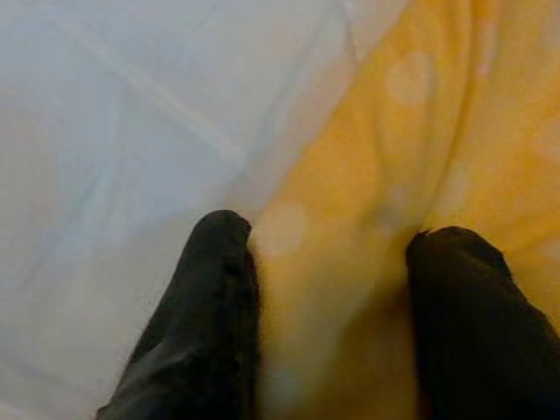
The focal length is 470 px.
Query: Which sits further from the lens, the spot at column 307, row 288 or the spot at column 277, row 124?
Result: spot at column 277, row 124
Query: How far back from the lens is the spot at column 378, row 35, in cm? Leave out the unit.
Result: 10.9
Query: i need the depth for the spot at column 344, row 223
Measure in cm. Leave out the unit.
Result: 8.4
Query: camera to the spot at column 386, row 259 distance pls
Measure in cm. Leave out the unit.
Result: 8.7
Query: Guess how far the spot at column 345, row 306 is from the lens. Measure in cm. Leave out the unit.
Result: 7.9
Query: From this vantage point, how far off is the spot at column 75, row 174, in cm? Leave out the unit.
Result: 10.2
